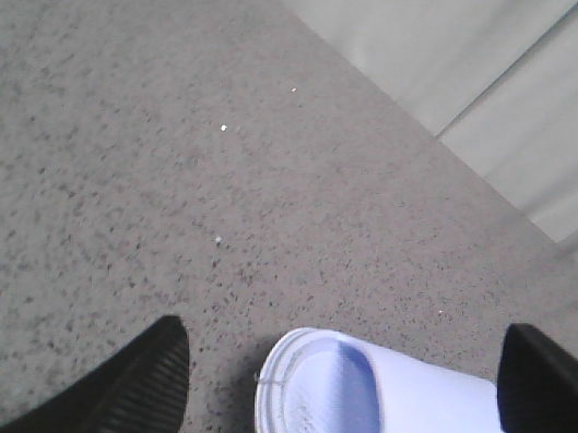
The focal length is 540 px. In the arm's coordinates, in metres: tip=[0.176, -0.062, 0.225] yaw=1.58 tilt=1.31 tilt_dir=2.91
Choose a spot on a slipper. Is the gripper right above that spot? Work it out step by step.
Slipper: pixel (361, 424)
Where the gripper would land: below the image
Gap right in the image ~ 0.090 m
Gap up in the image ~ 0.050 m
Image right, in the arm's axes = (cos(yaw), sin(yaw)) = (cos(1.58), sin(1.58)) = (-0.009, 1.000)
Image up, in the arm's axes = (-sin(yaw), cos(yaw)) = (-1.000, -0.009)
Move = gap right * image right + gap up * image up = 0.090 * (-0.009, 1.000) + 0.050 * (-1.000, -0.009) = (-0.051, 0.090) m
Goal = tip + move = (0.176, -0.062) + (-0.051, 0.090) = (0.125, 0.028) m
Length of the move = sqrt((-0.051)**2 + 0.090**2) = 0.103 m
Lined up (within 0.02 m)? 0.103 >= 0.02, so no
